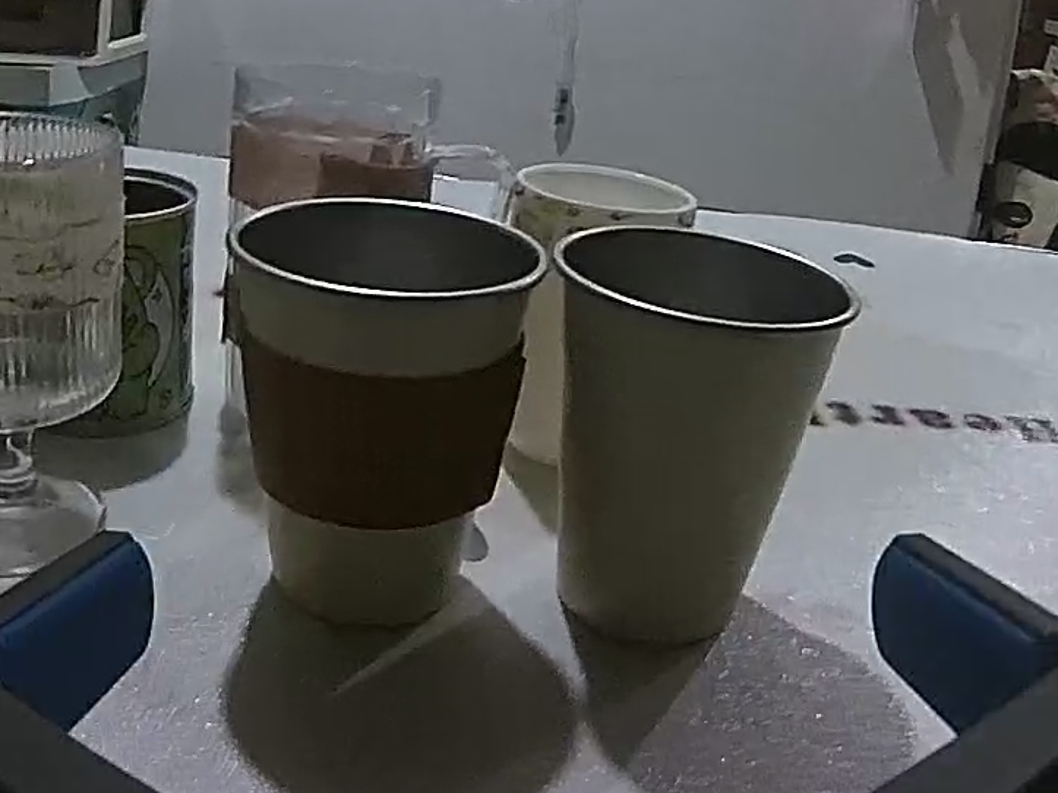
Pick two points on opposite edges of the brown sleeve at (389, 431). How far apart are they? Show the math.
Physical size ≈ 6.8 cm
Edge pixels: (249, 422), (504, 440)
Apparent size = √((504 - 249)² + (440 - 422)²) = 256 px
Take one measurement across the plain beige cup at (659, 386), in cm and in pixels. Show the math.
Physical size ≈ 12.2 cm
Edge pixels: (566, 611), (723, 236)
Apparent size = √((723 - 566)² + (611 - 236)²) = 407 px
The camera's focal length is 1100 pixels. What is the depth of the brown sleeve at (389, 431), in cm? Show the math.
Distance from the camera = focal length · physical size / apparent size = 1100 · 6.8 / 256 = 29.2 cm
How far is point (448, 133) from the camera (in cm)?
141.6
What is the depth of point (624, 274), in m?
0.32
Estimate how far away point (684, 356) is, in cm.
26.9
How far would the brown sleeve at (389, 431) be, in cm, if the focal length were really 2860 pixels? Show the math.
Distance from the camera = focal length · physical size / apparent size = 2860 · 6.8 / 256 = 76.0 cm
